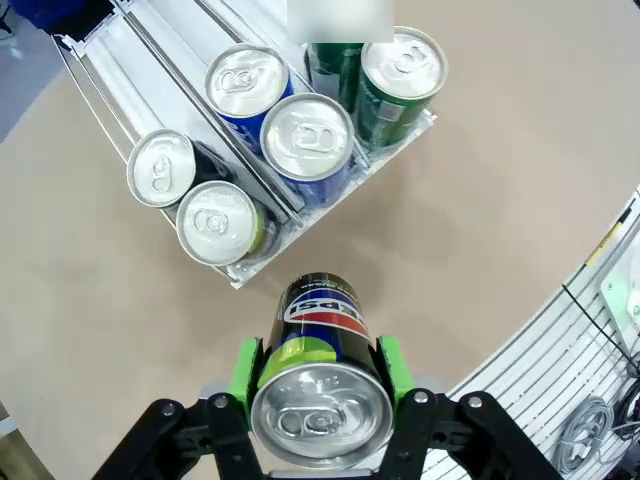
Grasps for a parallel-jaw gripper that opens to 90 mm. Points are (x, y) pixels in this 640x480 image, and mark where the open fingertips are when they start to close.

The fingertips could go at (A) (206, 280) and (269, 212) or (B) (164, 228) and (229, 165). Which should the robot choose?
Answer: B

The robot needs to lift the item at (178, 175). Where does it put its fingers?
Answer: [[172, 233], [231, 165]]

